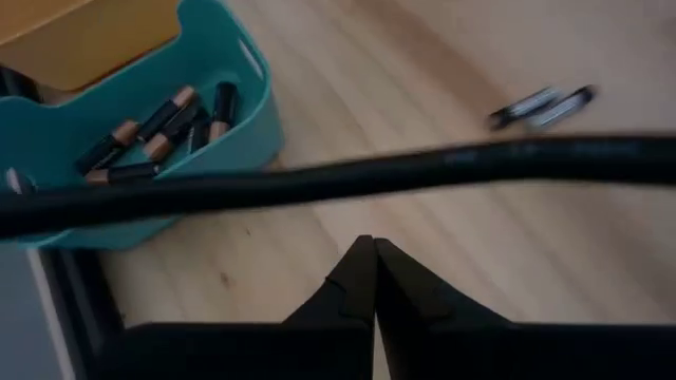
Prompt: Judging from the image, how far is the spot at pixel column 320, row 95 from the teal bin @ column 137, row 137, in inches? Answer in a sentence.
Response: The distance of the spot at pixel column 320, row 95 from the teal bin @ column 137, row 137 is about 5.0 in.

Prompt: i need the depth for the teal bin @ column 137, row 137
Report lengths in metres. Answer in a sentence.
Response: Looking through the camera, the teal bin @ column 137, row 137 is about 0.228 m away.

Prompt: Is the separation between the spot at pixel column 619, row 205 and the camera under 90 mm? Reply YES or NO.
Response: NO

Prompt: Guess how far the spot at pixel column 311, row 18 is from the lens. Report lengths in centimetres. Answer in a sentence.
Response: From the lens, the spot at pixel column 311, row 18 is about 25.9 cm away.

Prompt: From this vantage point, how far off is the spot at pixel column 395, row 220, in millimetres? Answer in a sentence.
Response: The distance from the camera to the spot at pixel column 395, row 220 is 198 mm.

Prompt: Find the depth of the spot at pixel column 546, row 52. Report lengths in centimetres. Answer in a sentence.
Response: Along the camera's viewing axis, the spot at pixel column 546, row 52 is 22.3 cm out.

